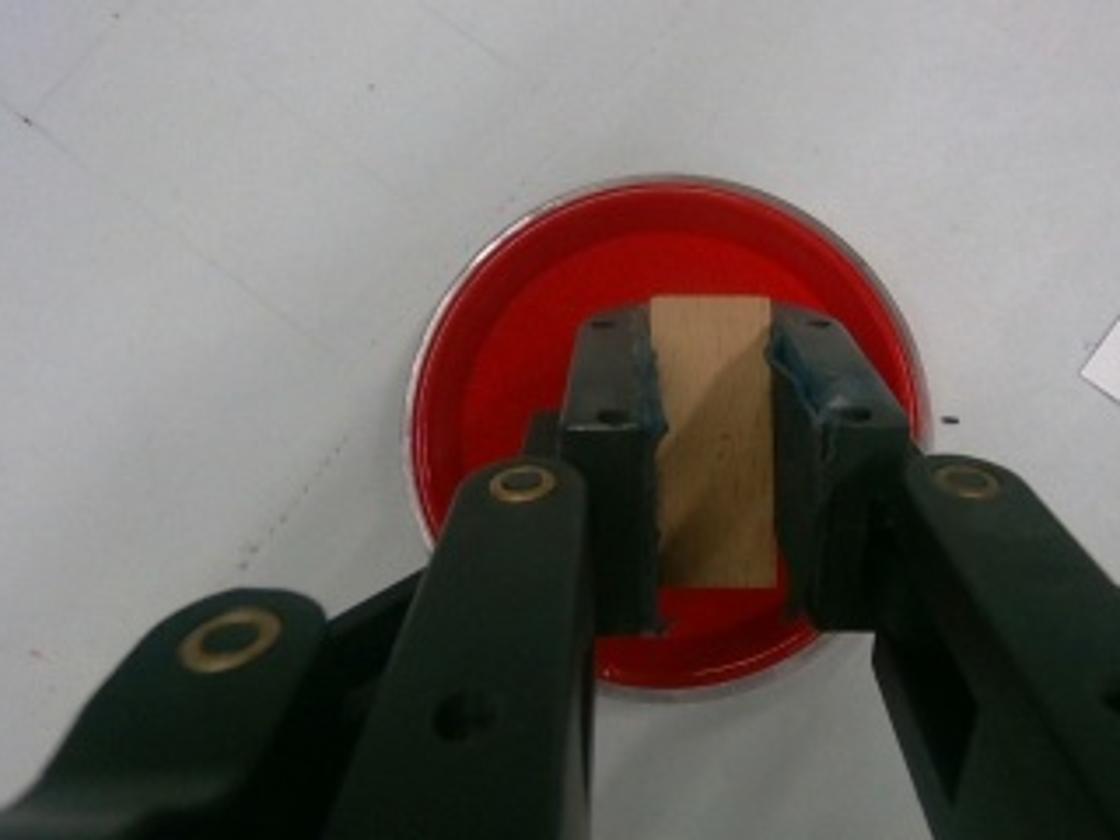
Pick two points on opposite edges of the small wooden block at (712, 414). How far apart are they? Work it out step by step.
Real size ≈ 3.8 cm
Opposite edges: (709, 297), (718, 584)
Size in the image = sqrt((718 - 709)^2 + (584 - 297)^2) = 287 px
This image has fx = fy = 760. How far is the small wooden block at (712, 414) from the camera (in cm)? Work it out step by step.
Depth = focal length * real size / size in the image = 760 * 3.8 / 287 = 10.1 cm
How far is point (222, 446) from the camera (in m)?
0.128
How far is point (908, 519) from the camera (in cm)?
7.6
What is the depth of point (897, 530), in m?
0.080
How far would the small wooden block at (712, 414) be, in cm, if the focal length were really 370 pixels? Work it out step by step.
Depth = focal length * real size / size in the image = 370 * 3.8 / 287 = 4.9 cm
